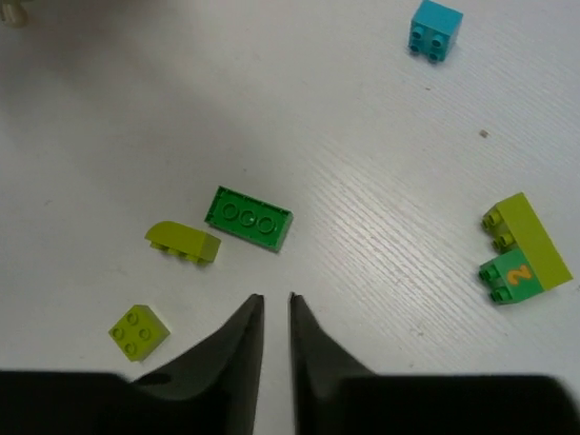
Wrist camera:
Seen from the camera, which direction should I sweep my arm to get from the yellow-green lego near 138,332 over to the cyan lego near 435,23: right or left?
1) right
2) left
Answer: 1
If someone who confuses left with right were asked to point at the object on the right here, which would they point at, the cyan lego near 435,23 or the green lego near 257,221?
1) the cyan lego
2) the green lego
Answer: 2
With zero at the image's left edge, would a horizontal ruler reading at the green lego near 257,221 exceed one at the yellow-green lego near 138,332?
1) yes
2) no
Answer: 1
